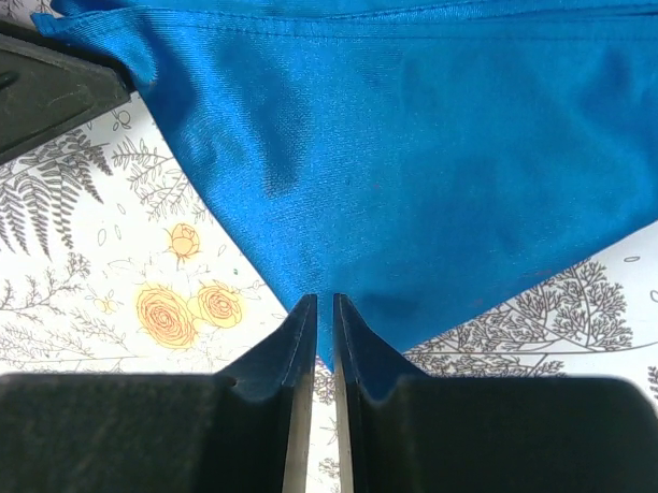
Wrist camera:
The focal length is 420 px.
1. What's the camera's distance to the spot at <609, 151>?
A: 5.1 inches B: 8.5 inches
A: 5.1 inches
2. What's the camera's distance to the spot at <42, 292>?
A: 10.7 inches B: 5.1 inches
A: 10.7 inches
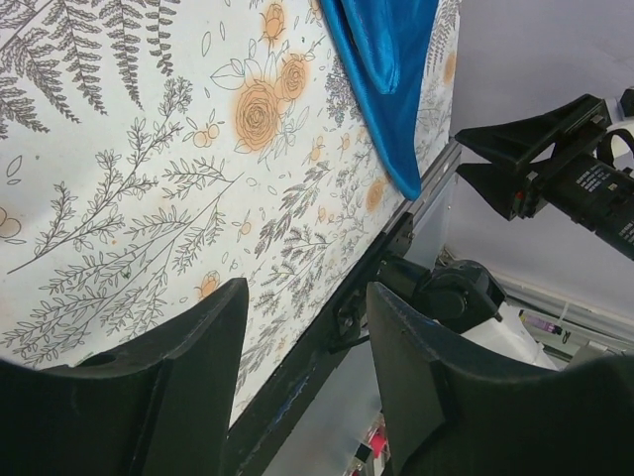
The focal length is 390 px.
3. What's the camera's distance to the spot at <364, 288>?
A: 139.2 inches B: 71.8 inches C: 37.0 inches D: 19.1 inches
D: 19.1 inches
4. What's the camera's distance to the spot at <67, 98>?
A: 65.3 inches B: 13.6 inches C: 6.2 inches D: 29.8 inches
C: 6.2 inches
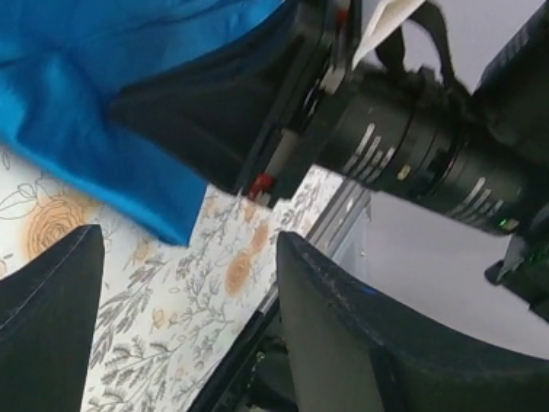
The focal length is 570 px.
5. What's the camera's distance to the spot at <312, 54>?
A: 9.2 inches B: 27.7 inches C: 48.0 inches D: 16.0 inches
A: 9.2 inches
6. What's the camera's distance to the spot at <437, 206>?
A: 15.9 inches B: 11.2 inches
B: 11.2 inches
